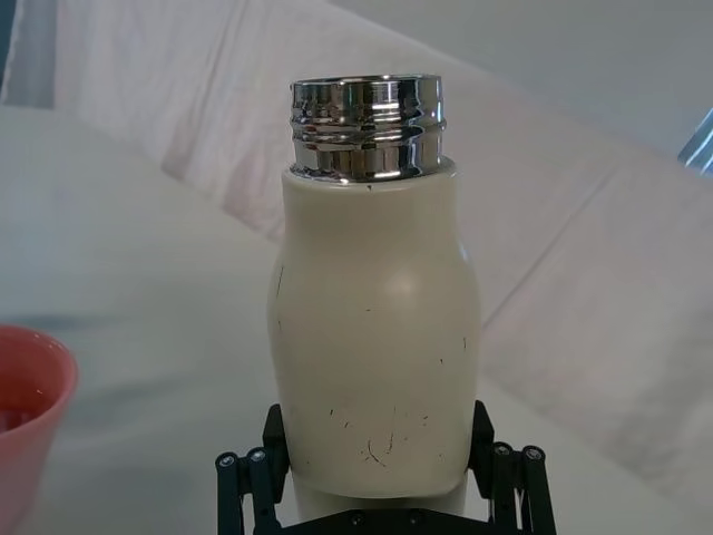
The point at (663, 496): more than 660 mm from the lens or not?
No.
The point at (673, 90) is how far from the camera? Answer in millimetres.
About 577 mm.
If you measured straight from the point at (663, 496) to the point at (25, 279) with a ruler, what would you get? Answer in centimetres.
About 66.1 cm.
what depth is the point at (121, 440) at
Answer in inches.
About 10.5 in.
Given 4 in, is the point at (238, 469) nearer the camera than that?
No.
